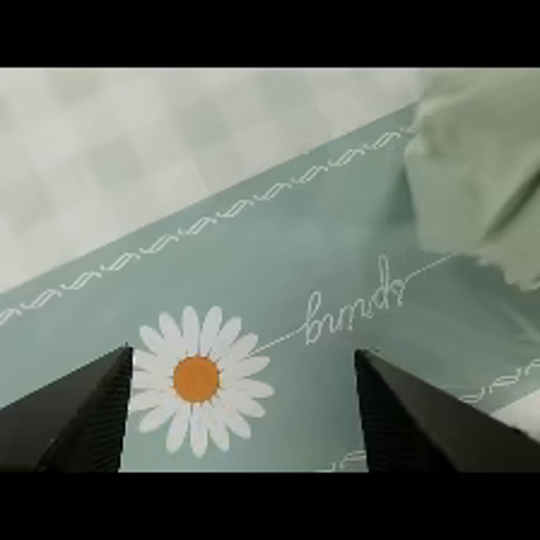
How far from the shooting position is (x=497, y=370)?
485 millimetres

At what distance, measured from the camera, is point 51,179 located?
47.2cm

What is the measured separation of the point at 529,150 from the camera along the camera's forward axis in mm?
504

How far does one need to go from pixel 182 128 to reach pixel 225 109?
0.132 ft

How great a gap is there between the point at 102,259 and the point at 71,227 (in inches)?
1.42

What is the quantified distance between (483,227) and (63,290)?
354mm

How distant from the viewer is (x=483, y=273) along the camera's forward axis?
0.493m

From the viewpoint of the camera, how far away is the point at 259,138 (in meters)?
0.488

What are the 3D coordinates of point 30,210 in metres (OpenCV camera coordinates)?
(-0.179, -0.055, 0.469)

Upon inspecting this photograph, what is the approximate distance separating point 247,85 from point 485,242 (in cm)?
24.3

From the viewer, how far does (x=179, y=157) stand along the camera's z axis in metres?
0.481

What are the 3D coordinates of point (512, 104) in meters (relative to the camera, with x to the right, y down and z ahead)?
(0.227, -0.153, 0.505)

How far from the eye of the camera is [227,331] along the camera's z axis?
473mm

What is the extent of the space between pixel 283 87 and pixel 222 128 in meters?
0.063

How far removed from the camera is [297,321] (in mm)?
478

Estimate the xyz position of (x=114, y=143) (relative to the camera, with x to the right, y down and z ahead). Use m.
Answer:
(-0.113, -0.112, 0.478)

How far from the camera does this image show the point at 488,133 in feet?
1.653

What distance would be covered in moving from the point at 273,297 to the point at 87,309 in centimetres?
15.1
